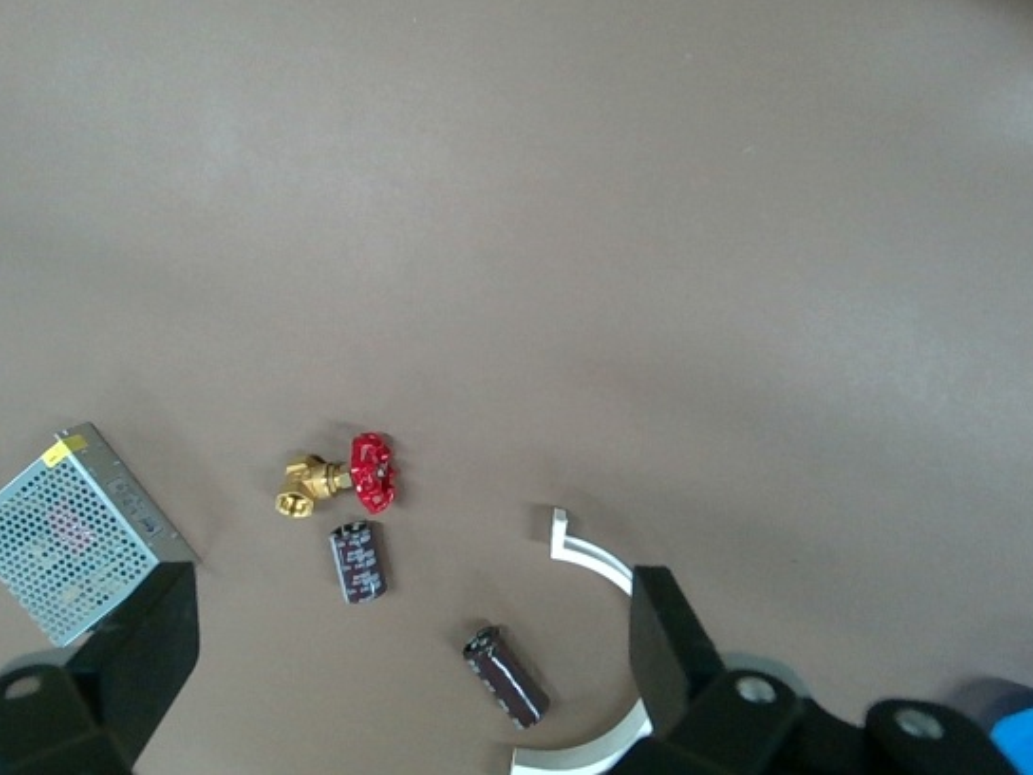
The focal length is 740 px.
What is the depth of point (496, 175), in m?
0.481
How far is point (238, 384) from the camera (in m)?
0.508
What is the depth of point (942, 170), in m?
0.458
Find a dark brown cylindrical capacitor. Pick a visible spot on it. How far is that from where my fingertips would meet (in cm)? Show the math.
Where the fingertips would meet: pixel (413, 605), depth ≈ 16.4 cm
Dark brown cylindrical capacitor: pixel (488, 656), depth ≈ 48.3 cm
Ahead = object depth − fingertip depth = 48.3 − 16.4 = 31.9 cm
Right of the fingertips ≈ 2.9 cm
Down from the fingertips ≈ 15.5 cm
Distance = √(ahead² + right² + down²) = √(31.9² + 2.9² + 15.5²) = 35.6 cm
